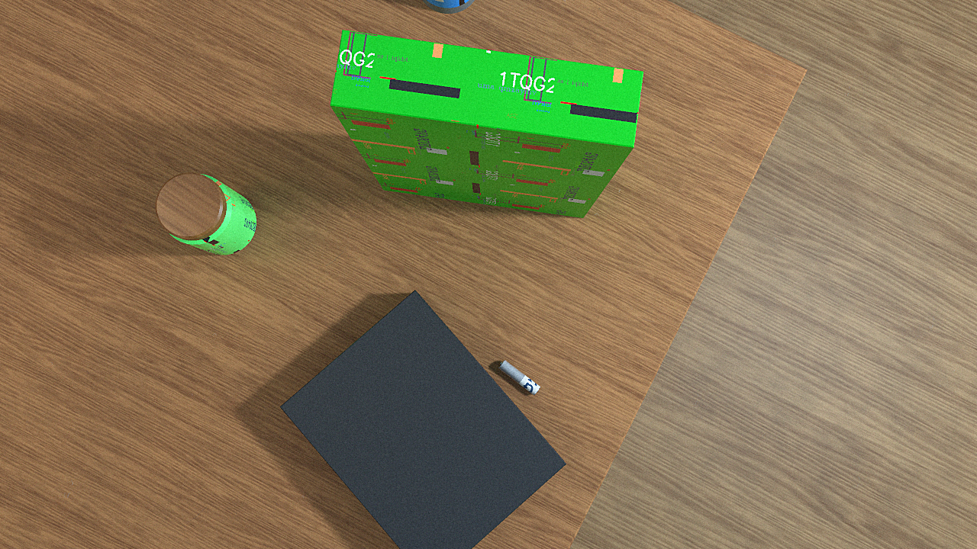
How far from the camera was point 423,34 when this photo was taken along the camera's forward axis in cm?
87.9

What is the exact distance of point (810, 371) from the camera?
61.86 inches

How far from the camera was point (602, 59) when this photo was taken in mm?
877

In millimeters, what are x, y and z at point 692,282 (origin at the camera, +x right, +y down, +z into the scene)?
(204, 8, 856)

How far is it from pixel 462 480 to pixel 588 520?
813 mm

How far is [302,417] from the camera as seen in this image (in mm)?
806

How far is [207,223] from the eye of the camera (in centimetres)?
75.1

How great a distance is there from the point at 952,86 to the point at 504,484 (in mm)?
1312

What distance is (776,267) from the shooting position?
1589mm

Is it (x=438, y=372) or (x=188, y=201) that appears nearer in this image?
(x=188, y=201)

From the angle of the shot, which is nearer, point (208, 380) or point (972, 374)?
point (208, 380)

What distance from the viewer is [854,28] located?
1.631 meters

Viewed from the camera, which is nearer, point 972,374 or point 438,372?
point 438,372

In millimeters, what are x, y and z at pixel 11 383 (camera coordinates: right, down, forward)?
(-470, 108, 845)

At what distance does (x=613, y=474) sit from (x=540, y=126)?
3.632 feet

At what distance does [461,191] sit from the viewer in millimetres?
811

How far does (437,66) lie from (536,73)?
66mm
